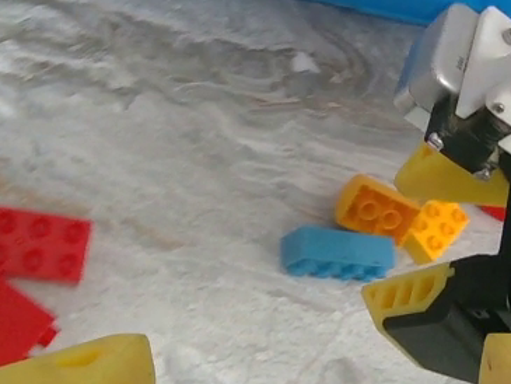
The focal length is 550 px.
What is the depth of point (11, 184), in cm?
28.8
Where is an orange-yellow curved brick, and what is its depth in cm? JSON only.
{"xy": [440, 220], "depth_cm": 38.0}
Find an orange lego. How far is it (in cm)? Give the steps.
Pixel: (373, 206)
Edge pixels: (340, 194), (408, 227)
Apparent span = sqrt((408 - 340)**2 + (227 - 194)**2) = 76 px
True span ~ 5.1 cm
Depth = focal length * true span / apparent span = 550 * 5.1 / 76 = 36.9 cm
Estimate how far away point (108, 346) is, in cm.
8.3
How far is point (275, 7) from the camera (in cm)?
40.9
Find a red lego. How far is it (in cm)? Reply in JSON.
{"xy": [27, 244], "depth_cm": 26.5}
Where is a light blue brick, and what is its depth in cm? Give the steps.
Pixel: (312, 251)
Edge pixels: (280, 248), (393, 258)
Apparent span = sqrt((393 - 280)**2 + (258 - 248)**2) = 113 px
True span ~ 6.9 cm
Depth = focal length * true span / apparent span = 550 * 6.9 / 113 = 33.6 cm
